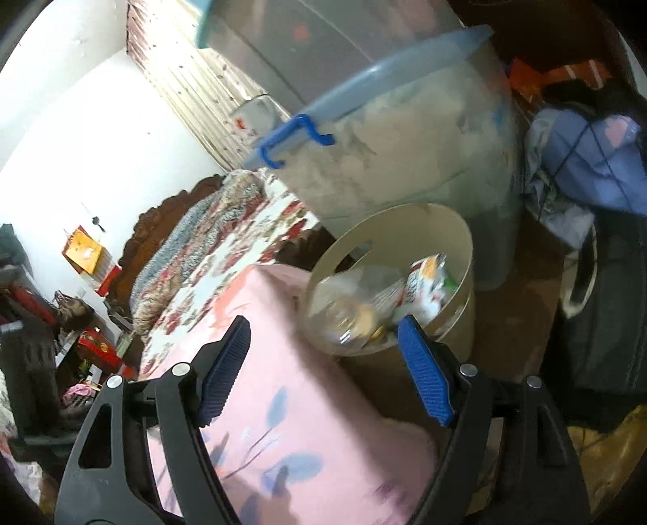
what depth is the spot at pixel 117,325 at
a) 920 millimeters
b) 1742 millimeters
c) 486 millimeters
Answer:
b
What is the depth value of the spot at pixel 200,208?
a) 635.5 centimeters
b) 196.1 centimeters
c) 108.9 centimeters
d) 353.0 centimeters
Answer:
b
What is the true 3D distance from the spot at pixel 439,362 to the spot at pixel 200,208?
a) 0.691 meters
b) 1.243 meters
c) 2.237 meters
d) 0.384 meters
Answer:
c
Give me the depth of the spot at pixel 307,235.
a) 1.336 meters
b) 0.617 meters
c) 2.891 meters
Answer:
b
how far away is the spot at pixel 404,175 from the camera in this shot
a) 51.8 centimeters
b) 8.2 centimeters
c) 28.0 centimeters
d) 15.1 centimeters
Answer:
c
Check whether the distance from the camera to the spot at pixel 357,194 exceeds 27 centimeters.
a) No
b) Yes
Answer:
b
